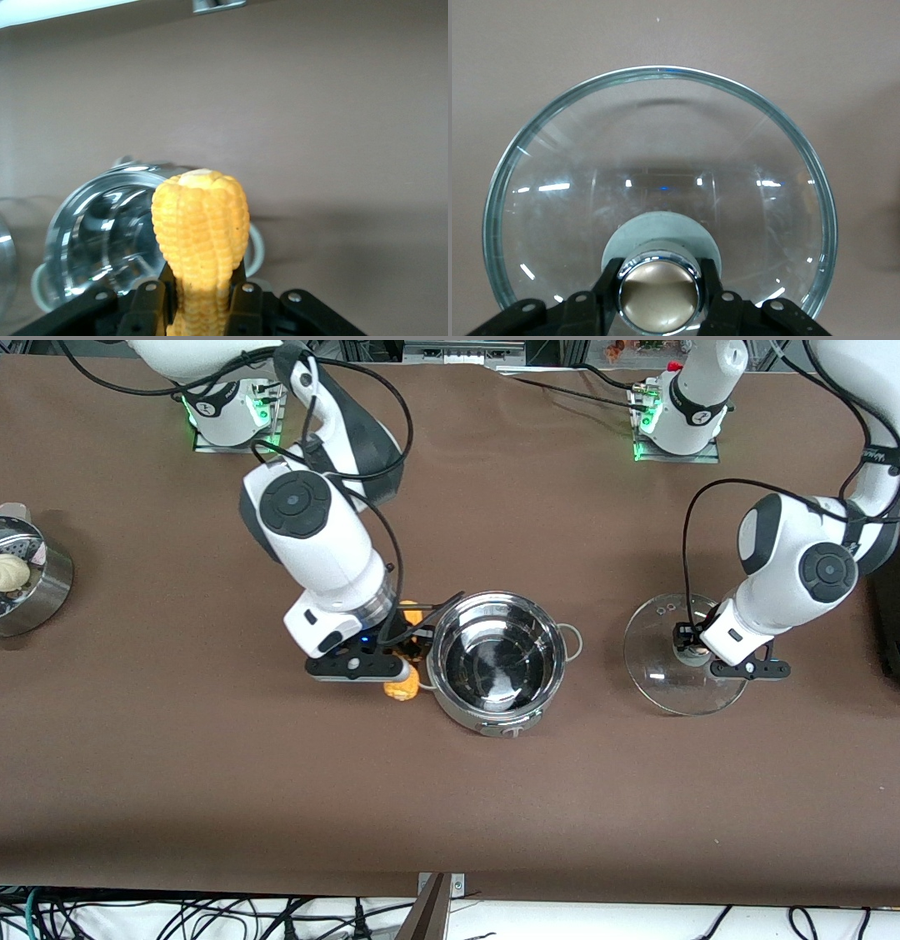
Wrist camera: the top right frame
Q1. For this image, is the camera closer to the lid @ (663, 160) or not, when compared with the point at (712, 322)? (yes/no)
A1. No

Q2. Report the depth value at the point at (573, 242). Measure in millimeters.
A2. The point at (573, 242) sits about 234 millimeters away.

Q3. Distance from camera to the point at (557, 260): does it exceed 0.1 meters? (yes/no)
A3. Yes

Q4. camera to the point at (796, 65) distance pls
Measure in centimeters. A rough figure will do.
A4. About 24 centimeters.

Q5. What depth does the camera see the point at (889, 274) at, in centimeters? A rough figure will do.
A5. 27 centimeters or so.

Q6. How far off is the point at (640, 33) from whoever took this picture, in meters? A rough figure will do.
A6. About 0.23 meters from the camera.

